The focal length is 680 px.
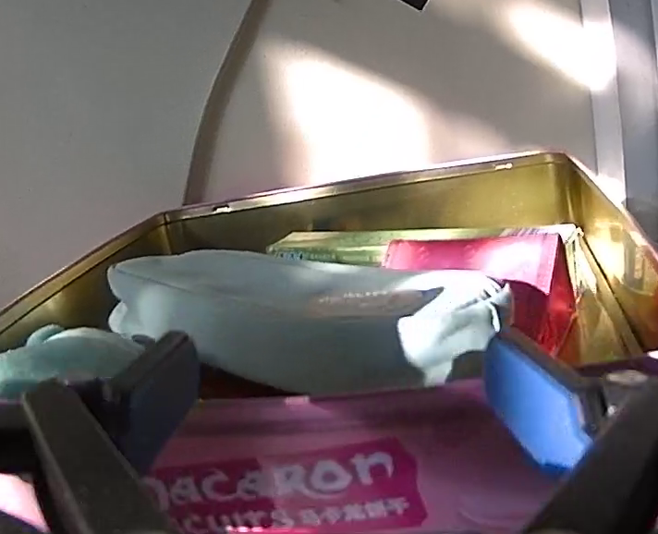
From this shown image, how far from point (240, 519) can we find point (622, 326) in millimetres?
204

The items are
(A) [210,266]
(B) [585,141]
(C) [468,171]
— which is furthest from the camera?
(B) [585,141]

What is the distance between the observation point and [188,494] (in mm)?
214

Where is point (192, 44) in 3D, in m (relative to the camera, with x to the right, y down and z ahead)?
(-0.103, -0.163, 0.487)

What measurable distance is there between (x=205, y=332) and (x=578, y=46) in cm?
44.5

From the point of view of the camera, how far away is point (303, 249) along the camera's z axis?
17.39 inches

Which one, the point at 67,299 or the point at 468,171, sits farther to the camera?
the point at 468,171

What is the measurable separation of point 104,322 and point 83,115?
166 mm

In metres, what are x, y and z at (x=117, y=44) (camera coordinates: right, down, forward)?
(-0.158, -0.161, 0.474)

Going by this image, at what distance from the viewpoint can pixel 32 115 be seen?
47.4 cm

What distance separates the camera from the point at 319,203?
0.488 meters

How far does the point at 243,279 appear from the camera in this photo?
0.340m

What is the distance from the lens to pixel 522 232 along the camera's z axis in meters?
0.358

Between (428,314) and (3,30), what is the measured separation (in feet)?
1.277

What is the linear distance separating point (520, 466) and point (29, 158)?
16.91 inches

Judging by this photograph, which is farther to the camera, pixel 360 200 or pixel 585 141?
pixel 585 141

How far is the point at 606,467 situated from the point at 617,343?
0.260m

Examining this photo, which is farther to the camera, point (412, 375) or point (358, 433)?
point (412, 375)

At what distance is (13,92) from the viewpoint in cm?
46.5

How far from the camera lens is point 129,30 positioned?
0.473 m

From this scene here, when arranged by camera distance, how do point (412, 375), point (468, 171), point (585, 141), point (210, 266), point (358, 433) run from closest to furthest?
1. point (358, 433)
2. point (412, 375)
3. point (210, 266)
4. point (468, 171)
5. point (585, 141)

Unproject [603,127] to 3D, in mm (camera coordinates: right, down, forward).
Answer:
(247, -121, 577)

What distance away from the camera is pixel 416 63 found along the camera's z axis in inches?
20.98
